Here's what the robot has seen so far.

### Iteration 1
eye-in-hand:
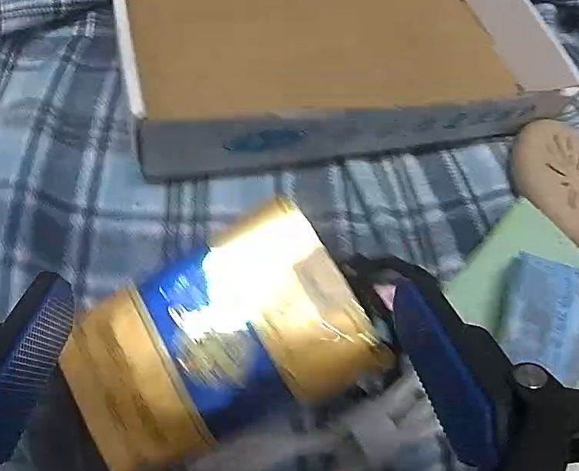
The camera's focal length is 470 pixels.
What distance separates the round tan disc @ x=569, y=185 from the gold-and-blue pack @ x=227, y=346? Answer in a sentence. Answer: The Euclidean distance from the round tan disc @ x=569, y=185 to the gold-and-blue pack @ x=227, y=346 measures 0.197 metres.
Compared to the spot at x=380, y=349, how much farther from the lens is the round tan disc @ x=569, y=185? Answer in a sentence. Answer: Relative to the spot at x=380, y=349, the round tan disc @ x=569, y=185 is further back by 0.093 metres.

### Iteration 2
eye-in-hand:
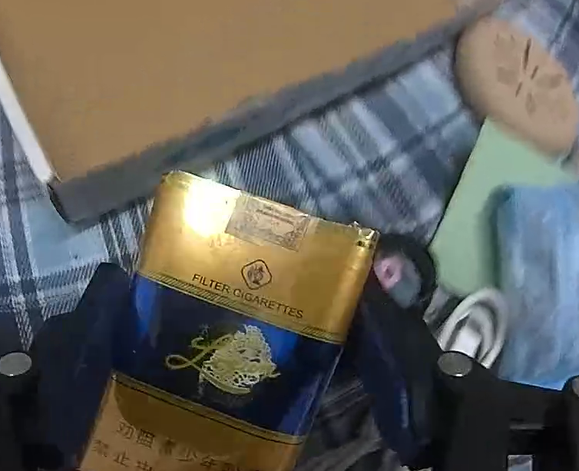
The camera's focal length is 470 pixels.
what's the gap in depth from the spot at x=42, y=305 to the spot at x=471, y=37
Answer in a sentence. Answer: The depth of the spot at x=471, y=37 exceeds that of the spot at x=42, y=305 by 0.073 metres.
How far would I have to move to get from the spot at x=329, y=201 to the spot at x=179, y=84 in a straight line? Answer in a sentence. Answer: Between the spot at x=329, y=201 and the spot at x=179, y=84, the distance is 0.071 metres.
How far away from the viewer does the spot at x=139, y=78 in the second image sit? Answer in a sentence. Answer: Relative to the camera, the spot at x=139, y=78 in the second image sits at a depth of 0.163 metres.
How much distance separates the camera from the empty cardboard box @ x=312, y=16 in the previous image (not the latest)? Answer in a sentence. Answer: The camera depth at the empty cardboard box @ x=312, y=16 in the previous image (not the latest) is 0.239 metres.
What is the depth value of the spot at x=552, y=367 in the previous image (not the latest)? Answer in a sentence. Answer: The spot at x=552, y=367 in the previous image (not the latest) lies at roughly 0.141 metres from the camera.
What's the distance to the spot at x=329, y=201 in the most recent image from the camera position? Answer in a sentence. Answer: The picture puts the spot at x=329, y=201 in the most recent image at a depth of 0.171 metres.
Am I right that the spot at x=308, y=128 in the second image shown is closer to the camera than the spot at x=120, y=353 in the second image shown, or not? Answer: No.
